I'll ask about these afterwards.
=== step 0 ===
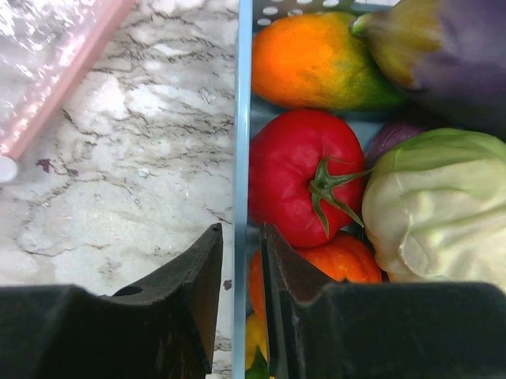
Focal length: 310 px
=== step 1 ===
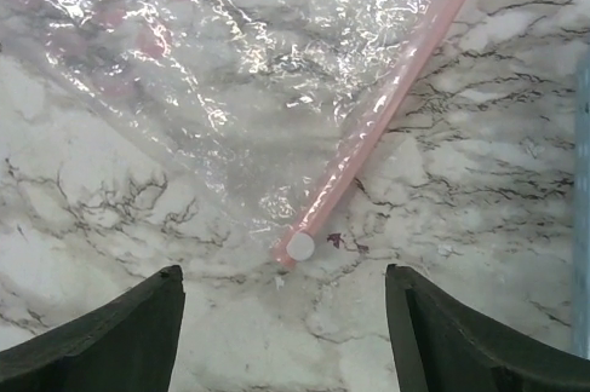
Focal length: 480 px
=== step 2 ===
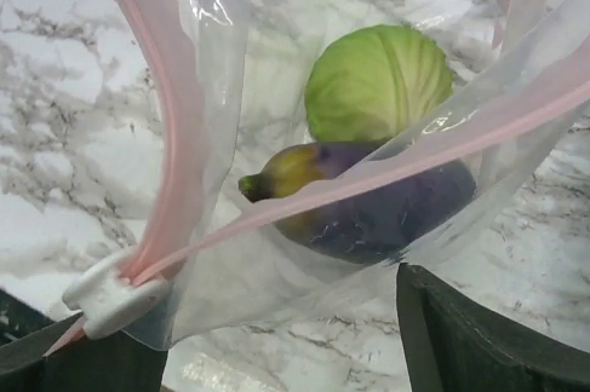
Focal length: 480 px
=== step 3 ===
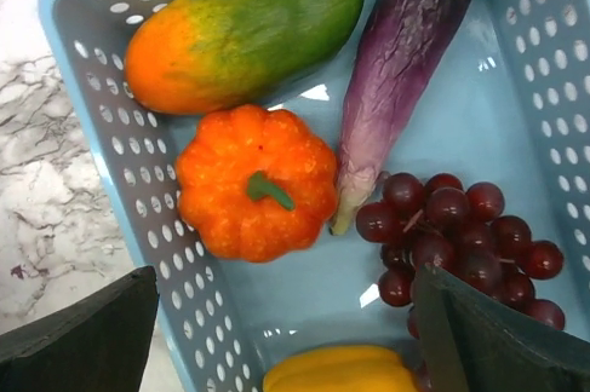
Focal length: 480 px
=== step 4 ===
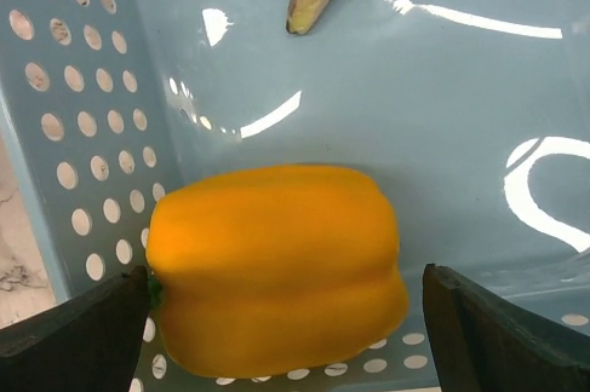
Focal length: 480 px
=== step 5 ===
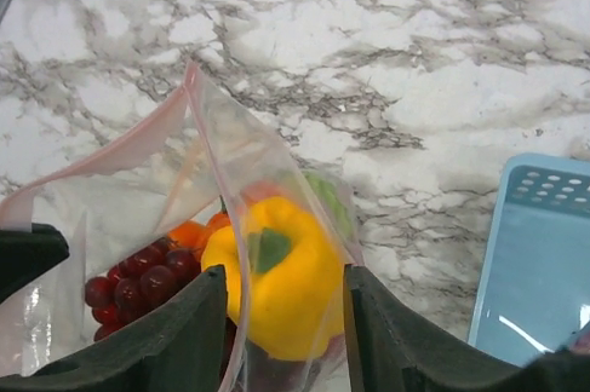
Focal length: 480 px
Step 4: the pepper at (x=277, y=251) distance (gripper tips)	1.4 centimetres
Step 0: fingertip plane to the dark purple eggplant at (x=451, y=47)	4.4 centimetres
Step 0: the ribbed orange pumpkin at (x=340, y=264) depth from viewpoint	17.2 centimetres
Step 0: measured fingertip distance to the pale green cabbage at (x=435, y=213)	8.6 centimetres
